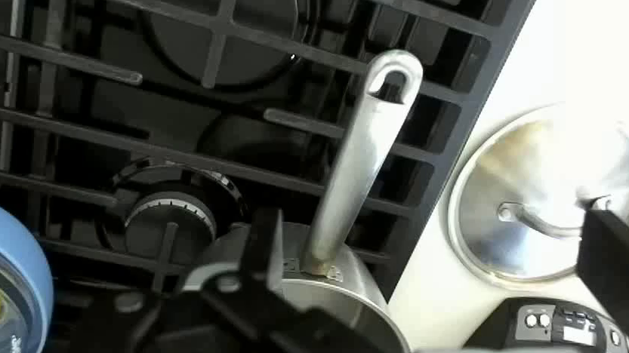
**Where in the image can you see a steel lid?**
[543, 207]

